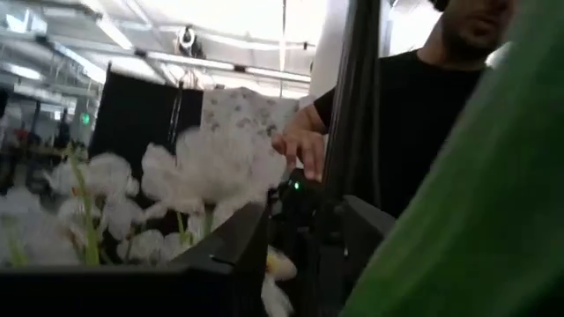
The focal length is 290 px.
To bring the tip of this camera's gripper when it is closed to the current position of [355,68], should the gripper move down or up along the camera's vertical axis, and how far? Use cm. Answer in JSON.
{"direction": "up", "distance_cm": 9.6}

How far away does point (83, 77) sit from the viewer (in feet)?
14.650

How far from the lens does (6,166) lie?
4.169 m

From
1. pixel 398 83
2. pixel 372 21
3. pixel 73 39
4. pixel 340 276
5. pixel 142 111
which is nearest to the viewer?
pixel 340 276

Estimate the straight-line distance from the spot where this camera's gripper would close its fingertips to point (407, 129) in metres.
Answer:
0.543

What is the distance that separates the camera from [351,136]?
0.744 feet

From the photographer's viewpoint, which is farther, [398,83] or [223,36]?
[223,36]

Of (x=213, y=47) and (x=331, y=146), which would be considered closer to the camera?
(x=331, y=146)

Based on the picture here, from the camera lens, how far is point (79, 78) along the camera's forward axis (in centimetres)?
445.2

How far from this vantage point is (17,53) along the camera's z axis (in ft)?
13.717

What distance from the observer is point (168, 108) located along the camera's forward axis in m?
2.246

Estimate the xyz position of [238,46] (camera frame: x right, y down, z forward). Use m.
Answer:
(-0.656, -1.656, 4.092)

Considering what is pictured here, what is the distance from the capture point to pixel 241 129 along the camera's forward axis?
2.140 meters

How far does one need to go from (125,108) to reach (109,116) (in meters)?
0.123

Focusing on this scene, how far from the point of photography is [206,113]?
2210 mm

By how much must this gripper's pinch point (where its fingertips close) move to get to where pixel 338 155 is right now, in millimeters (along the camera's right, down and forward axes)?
(34, -24, 118)

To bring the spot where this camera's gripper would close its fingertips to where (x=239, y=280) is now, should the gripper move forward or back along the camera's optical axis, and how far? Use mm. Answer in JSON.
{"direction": "back", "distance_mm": 48}

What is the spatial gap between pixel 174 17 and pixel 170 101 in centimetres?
211.1

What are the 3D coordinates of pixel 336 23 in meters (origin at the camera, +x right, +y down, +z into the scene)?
(0.510, -1.348, 2.773)

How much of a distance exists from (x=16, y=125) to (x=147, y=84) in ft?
11.555

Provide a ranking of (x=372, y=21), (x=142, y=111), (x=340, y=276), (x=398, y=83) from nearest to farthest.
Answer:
1. (x=340, y=276)
2. (x=372, y=21)
3. (x=398, y=83)
4. (x=142, y=111)

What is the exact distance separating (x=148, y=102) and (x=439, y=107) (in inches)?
84.48

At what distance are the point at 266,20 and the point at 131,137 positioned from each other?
2.269m

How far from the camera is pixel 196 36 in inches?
156.14

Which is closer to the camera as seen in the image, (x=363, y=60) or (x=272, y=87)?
(x=363, y=60)

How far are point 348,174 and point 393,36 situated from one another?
10.949 ft

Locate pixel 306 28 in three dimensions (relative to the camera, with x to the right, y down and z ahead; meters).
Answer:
(0.276, -1.646, 3.525)
